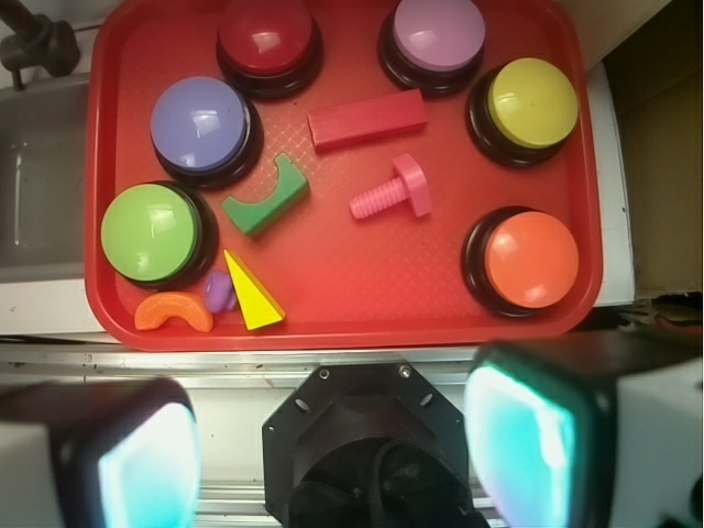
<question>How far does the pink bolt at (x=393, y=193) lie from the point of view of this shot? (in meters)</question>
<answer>0.273 meters</answer>
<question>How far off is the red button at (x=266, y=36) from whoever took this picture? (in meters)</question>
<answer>0.267 meters</answer>
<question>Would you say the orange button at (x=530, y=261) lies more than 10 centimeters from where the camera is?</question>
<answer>yes</answer>
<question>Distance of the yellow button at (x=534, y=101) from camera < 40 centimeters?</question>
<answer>yes</answer>
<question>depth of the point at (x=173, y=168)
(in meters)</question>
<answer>0.272 meters</answer>
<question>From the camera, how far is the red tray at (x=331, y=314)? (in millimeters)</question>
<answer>290 millimeters</answer>
